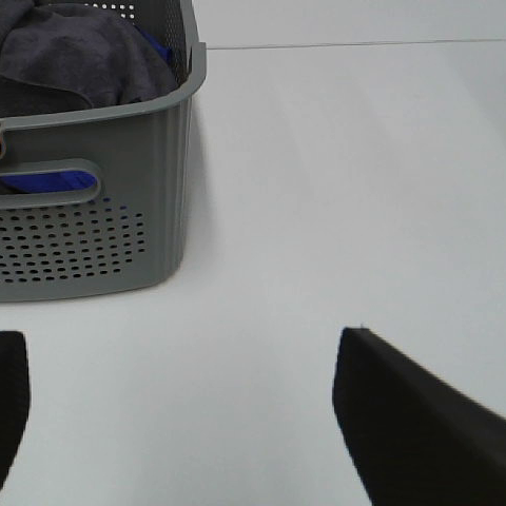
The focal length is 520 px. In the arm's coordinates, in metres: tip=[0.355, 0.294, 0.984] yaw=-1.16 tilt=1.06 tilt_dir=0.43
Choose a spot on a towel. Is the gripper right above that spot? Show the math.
Towel: at (52, 58)
Going straight down, the gripper lands: below the image
Offset right in the image ≈ -0.122 m
Offset up in the image ≈ 0.386 m
Image right, in the arm's axes = (cos(yaw), sin(yaw)) = (cos(-1.16), sin(-1.16)) = (0.399, -0.917)
Image up, in the arm's axes = (-sin(yaw), cos(yaw)) = (0.917, 0.399)
Move = offset right × image right + offset up × image up = -0.122 × (0.399, -0.917) + 0.386 × (0.917, 0.399) = (0.305, 0.266) m
New position = tip + move = (0.355, 0.294) + (0.305, 0.266) = (0.660, 0.560) m
Distance to move = √(0.305² + 0.266²) = 0.405 m
Lined up (within 0.02 m)? 0.405 ≥ 0.02, so no
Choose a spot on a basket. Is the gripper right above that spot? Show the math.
Basket: at (147, 179)
Going straight down, the gripper lands: below the image
Offset right in the image ≈ -0.022 m
Offset up in the image ≈ 0.184 m
Image right, in the arm's axes = (cos(yaw), sin(yaw)) = (cos(-1.16), sin(-1.16)) = (0.399, -0.917)
Image up, in the arm's axes = (-sin(yaw), cos(yaw)) = (0.917, 0.399)
Move = offset right × image right + offset up × image up = -0.022 × (0.399, -0.917) + 0.184 × (0.917, 0.399) = (0.160, 0.094) m
New position = tip + move = (0.355, 0.294) + (0.160, 0.094) = (0.515, 0.388) m
Distance to move = √(0.160² + 0.094²) = 0.186 m
Lined up (within 0.02 m)? 0.186 ≥ 0.02, so no
